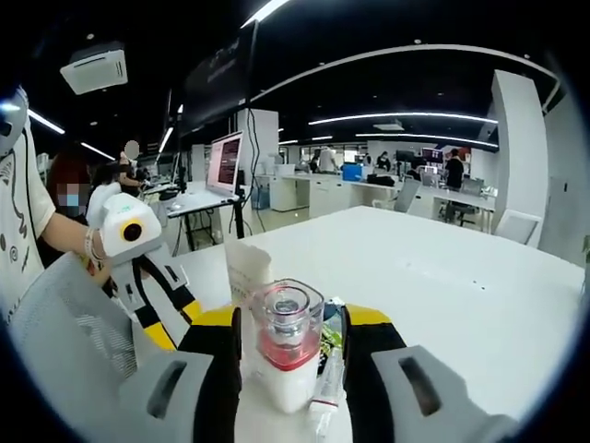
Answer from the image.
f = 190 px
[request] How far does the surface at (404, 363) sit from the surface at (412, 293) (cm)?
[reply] They're about 36.6 cm apart.
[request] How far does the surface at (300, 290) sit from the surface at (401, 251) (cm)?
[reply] They're about 52.0 cm apart.
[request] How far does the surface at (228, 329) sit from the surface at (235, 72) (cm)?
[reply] They're about 66.8 cm apart.
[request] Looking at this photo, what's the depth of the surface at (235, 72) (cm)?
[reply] It's 46.5 cm away.
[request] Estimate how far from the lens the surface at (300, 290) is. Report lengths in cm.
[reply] Its depth is about 11.6 cm.
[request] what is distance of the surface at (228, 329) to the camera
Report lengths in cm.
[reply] I'd estimate 7.8 cm.
